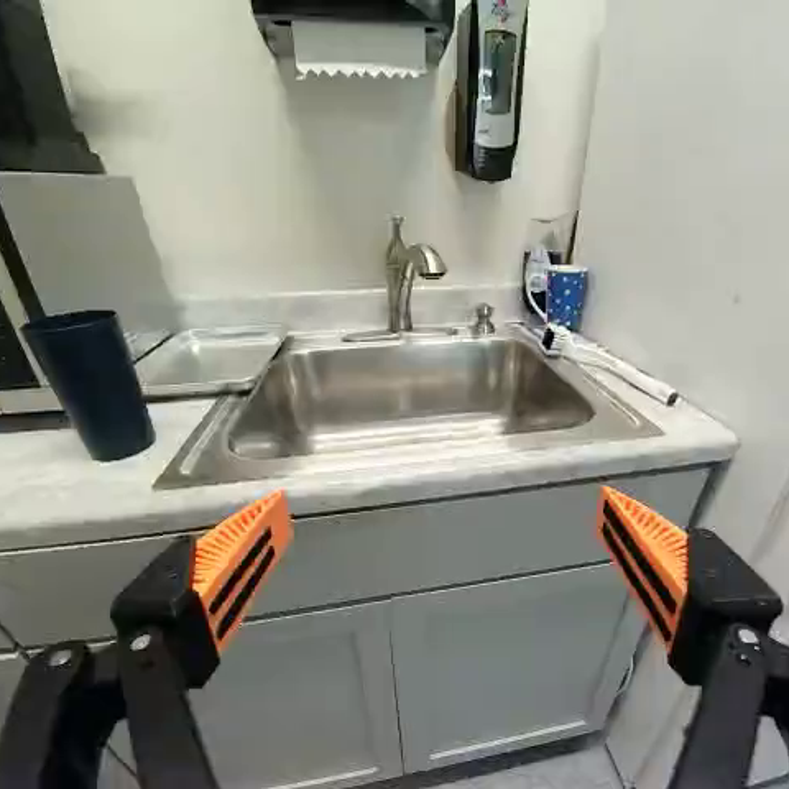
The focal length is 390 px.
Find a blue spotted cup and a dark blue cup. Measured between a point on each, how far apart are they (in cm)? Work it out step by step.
Blue spotted cup: at (566, 295), depth ≈ 77.7 cm
Dark blue cup: at (94, 387), depth ≈ 40.1 cm
Gap in the image plane ≈ 65.1 cm
Depth gap = 77.7 − 40.1 = 37.6 cm
Straight-line distance = √(gap in the image plane² + depth gap²) = √(65.1² + 37.6²) = 75.2 cm
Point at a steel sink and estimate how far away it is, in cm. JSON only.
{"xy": [411, 403], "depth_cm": 83.1}
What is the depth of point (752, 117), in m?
0.423
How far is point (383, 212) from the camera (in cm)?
81.1
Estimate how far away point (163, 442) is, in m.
0.476
